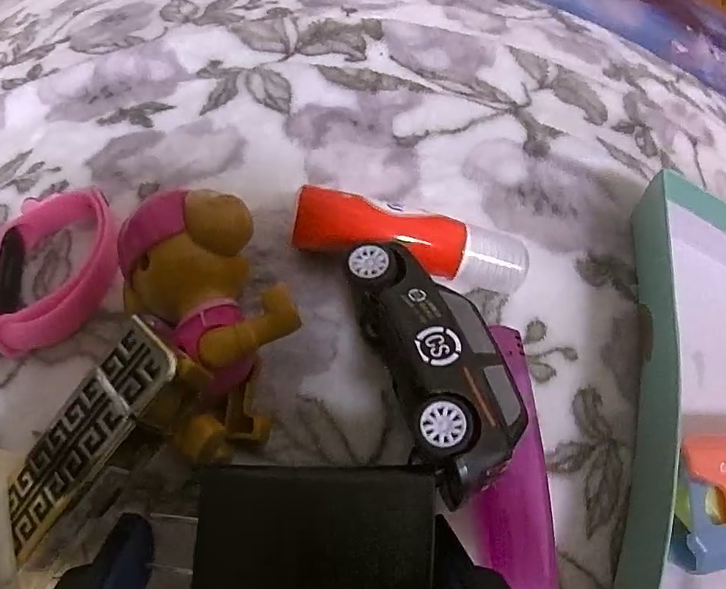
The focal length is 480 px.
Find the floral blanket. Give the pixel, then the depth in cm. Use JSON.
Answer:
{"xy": [190, 77], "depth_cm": 21.6}

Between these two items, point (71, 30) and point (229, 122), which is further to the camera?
point (71, 30)

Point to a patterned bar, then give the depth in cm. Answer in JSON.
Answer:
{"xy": [88, 430], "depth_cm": 8.9}

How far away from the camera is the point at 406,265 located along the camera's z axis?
0.121 meters

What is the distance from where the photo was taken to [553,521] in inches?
4.74

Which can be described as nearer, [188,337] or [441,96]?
[188,337]

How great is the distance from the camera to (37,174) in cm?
17.7

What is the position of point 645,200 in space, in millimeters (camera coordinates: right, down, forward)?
(116, -44, 171)

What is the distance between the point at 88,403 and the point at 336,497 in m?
0.058

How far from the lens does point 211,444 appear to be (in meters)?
0.104

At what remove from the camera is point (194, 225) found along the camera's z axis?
0.391 feet

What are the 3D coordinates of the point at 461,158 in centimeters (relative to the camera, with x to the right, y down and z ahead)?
(4.1, -5.7, 19.2)

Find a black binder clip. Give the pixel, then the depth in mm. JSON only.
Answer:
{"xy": [312, 559], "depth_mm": 84}

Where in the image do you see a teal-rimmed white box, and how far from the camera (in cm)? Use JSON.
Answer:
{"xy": [653, 312], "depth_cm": 14.3}

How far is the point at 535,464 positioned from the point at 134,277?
121 mm

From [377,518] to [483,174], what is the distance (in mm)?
145

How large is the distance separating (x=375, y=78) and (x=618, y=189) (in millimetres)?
120

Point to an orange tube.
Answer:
[379,230]

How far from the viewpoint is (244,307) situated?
146 mm

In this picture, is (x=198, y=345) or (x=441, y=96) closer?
(x=198, y=345)

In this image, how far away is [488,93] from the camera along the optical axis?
0.224m

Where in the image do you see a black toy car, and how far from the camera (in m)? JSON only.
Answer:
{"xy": [433, 352], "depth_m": 0.108}

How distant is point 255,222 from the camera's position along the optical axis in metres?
0.165
